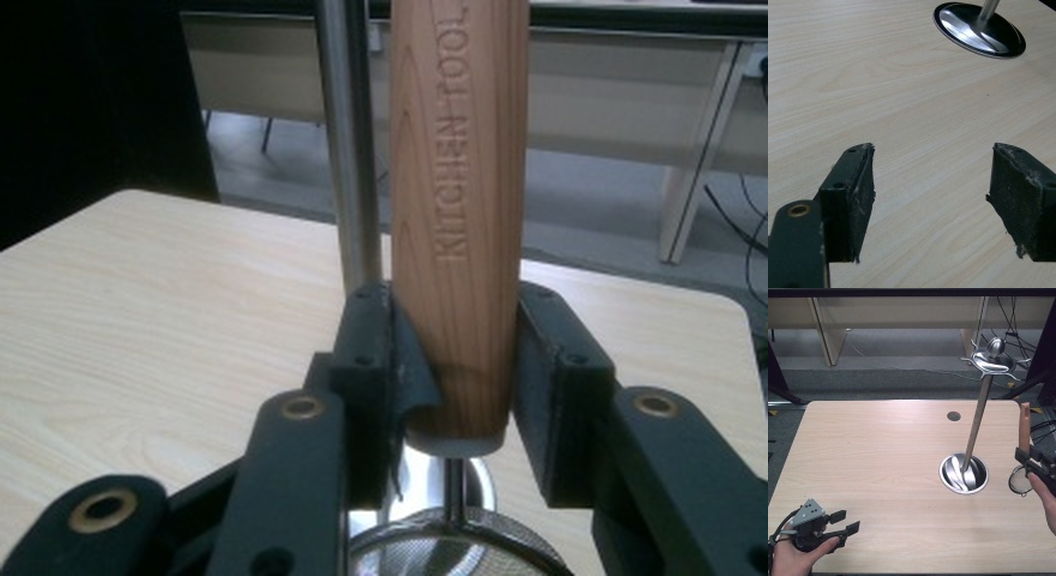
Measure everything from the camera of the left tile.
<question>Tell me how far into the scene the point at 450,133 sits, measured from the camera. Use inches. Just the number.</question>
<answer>3.3</answer>
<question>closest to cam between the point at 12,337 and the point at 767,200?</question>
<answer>point at 12,337</answer>
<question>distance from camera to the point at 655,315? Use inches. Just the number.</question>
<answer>18.4</answer>
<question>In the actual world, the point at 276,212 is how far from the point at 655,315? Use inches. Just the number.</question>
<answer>61.8</answer>
